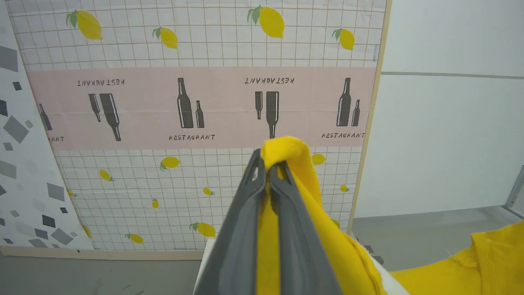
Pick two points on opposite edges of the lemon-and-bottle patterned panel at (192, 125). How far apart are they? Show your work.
True size ≈ 119.6 cm
Opposite edges: (49, 125), (365, 125)
Size in the image = 365 - 49 = 316 px
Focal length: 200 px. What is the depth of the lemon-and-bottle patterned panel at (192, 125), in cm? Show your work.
Depth = focal length × true size / size in the image = 200 × 119.6 / 316 = 75.7 cm
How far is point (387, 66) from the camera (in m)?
0.869
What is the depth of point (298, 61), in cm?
68.3
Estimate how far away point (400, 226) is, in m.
1.166
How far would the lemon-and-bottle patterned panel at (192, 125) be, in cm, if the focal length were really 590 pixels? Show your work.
Depth = focal length × true size / size in the image = 590 × 119.6 / 316 = 223.3 cm
